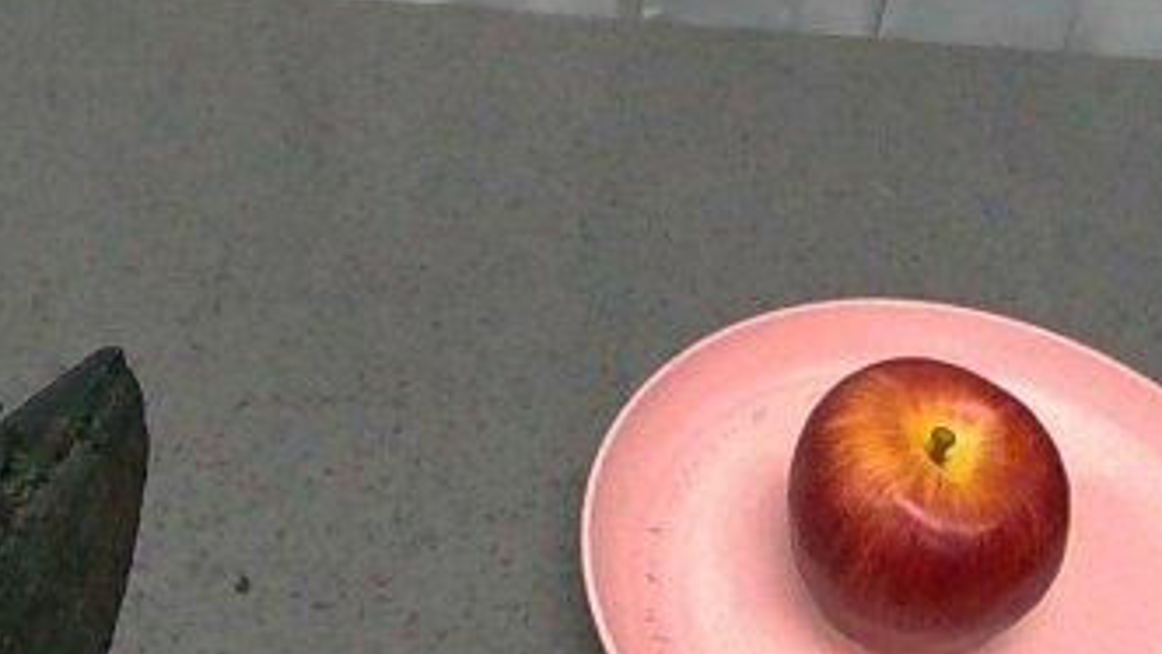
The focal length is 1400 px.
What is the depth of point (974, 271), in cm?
58.6
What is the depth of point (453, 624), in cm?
42.0
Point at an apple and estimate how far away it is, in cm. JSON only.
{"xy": [925, 473], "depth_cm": 38.5}
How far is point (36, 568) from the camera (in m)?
0.082
